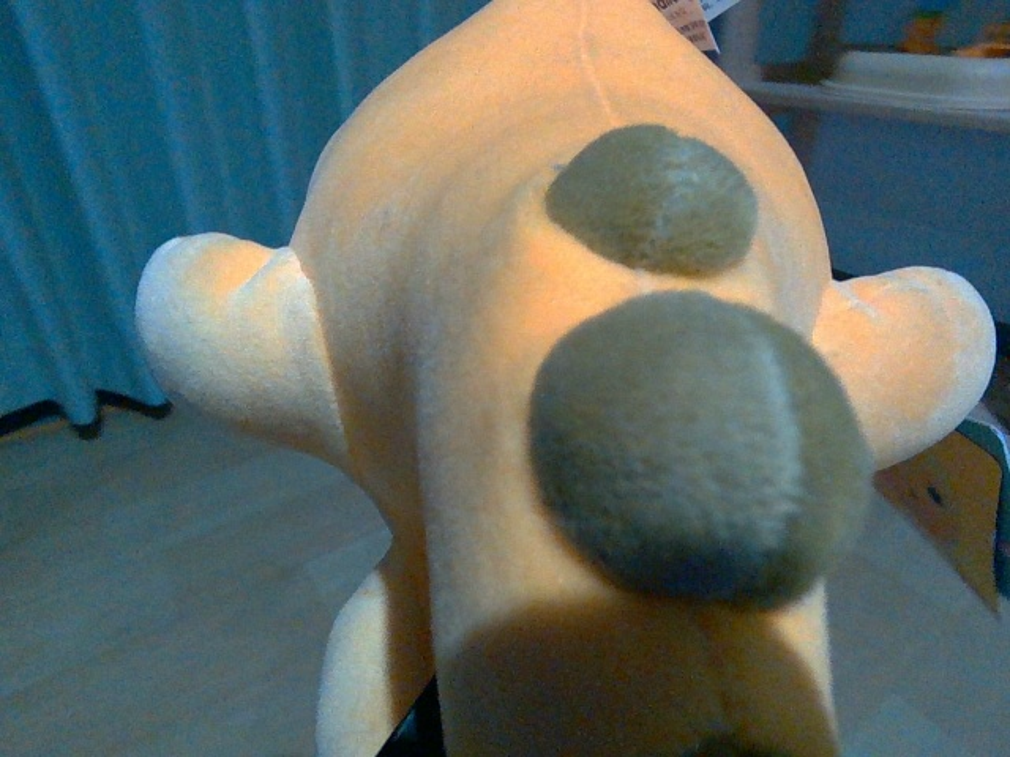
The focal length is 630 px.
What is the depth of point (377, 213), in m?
0.105
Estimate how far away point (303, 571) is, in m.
0.790
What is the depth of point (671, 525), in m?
0.049
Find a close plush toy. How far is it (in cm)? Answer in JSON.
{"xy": [553, 314], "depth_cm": 6.1}
